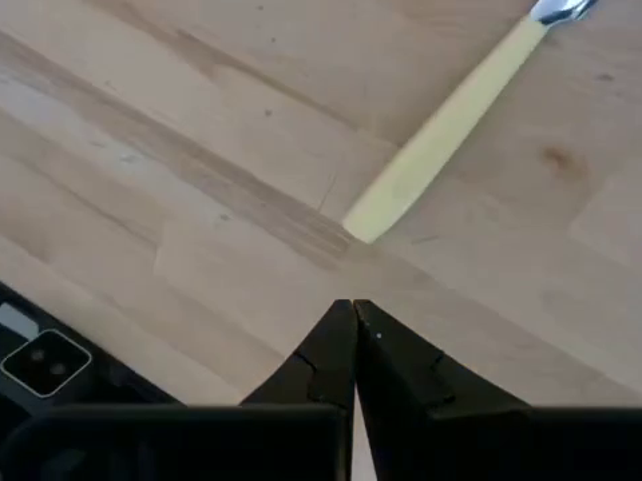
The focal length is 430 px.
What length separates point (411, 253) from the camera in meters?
0.208

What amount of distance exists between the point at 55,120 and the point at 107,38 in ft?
0.217

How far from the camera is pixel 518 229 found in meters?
0.188

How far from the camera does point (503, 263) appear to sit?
19.6 cm

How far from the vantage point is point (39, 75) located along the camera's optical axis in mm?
240

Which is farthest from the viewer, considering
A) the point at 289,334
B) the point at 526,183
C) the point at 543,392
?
the point at 289,334

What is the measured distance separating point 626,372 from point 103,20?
0.984 feet

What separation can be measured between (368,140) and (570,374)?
145mm

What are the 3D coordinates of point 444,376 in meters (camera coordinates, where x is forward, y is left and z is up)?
(0.067, -0.019, -0.021)

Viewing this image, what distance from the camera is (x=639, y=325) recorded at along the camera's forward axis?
0.187m

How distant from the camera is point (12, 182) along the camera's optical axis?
11.04 inches

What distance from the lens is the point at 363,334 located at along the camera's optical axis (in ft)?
0.282

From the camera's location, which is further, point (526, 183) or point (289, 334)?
point (289, 334)

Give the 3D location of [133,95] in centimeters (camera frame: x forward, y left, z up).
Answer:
(22.5, 9.9, 7.7)

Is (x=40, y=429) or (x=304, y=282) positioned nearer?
(x=40, y=429)

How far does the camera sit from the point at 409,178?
18.9cm

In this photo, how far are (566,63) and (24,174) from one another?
306 mm

